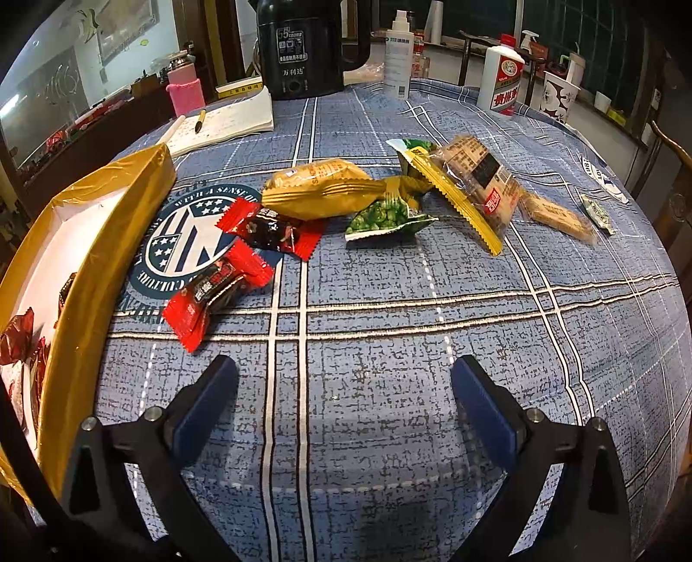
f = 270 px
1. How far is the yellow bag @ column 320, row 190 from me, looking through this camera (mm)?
134 millimeters
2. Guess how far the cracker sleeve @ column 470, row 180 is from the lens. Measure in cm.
14.8 centimeters
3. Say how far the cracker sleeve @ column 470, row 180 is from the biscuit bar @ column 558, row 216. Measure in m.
0.105 meters
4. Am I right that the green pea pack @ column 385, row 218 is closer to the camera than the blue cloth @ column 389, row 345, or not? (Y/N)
N
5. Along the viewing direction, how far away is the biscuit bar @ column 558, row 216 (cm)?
16.8 centimeters
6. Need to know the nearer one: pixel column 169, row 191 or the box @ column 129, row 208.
the box @ column 129, row 208
